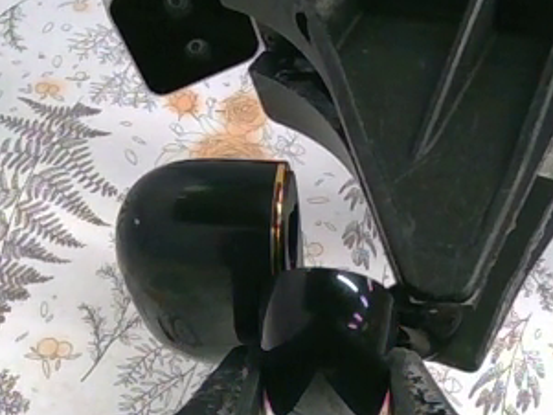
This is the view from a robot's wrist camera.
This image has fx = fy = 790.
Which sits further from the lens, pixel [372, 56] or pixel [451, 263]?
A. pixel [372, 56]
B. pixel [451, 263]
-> A
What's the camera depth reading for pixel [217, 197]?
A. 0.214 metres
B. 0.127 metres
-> B
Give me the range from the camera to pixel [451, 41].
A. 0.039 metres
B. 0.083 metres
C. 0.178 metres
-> C
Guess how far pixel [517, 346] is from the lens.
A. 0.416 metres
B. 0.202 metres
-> A
